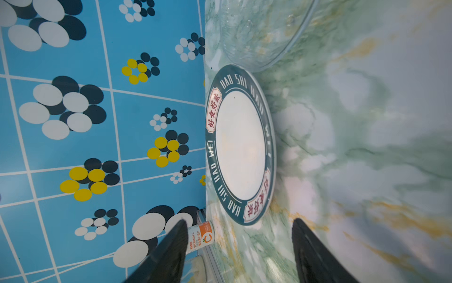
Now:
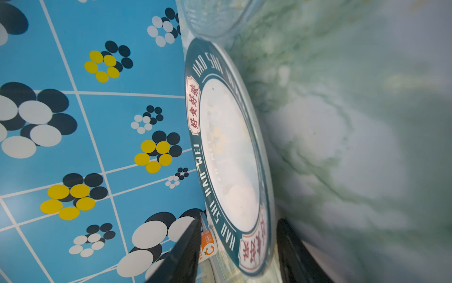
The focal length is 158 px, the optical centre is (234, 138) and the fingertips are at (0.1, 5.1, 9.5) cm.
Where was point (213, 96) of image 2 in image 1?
[233, 103]
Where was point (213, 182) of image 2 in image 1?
[222, 171]
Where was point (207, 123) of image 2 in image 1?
[225, 123]
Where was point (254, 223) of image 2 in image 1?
[258, 187]
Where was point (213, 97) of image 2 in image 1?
[233, 103]
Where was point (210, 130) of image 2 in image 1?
[226, 128]
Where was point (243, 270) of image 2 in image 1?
[246, 223]
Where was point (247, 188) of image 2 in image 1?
[253, 167]
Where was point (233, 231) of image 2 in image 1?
[239, 203]
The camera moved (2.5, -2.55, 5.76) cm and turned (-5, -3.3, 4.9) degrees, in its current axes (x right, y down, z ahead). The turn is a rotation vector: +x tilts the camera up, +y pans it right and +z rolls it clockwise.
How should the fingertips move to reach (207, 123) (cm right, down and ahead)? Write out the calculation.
Match in image 1: (225, 123)
Lens distortion: small
Without the rotation = (225, 123) rotated by (5, 3.3, -4.9) degrees = (232, 109)
Disparity in x = 232 - 207 = 25 px
Pixels from centre = 232 - 234 = -2 px
Depth = (focal length * move right - pixels from centre * move ahead) / disparity = (158 * 2.5 - (-2) * 5.76) / 25 = (395 - (-11.52)) / 25 = 406.52 / 25 = 16.3 cm
Right of the camera ≈ -2.7 cm
Down from the camera ≈ -1.4 cm
From the fingertips = (right, down, depth) - fingertips = (-2.7, -1.4, 16.3) - (0.1, 5.1, 9.5) = (-2.8, -6.5, 6.8) cm
Is that point where the fingertips would close? no
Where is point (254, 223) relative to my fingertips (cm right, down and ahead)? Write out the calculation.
Match in image 1: (258, 187)
Lens distortion: small
Without the rotation = (258, 187) rotated by (5, 3.3, -4.9) degrees = (270, 170)
Disparity in y = 170 - 223 = -53 px
Pixels from centre = 170 - 138 = 32 px
Depth = (focal length * move down - pixels from centre * move ahead) / disparity = (158 * (-2.55) - 32 * 5.76) / (-53) = (-402.9 - 184.32) / (-53) = -587.22 / (-53) = 11.1 cm
Right of the camera ≈ 1.4 cm
Down from the camera ≈ 5.6 cm
From the fingertips = (right, down, depth) - fingertips = (1.4, 5.6, 11.1) - (0.1, 5.1, 9.5) = (1.3, 0.5, 1.6) cm
Is that point where the fingertips would close? maybe
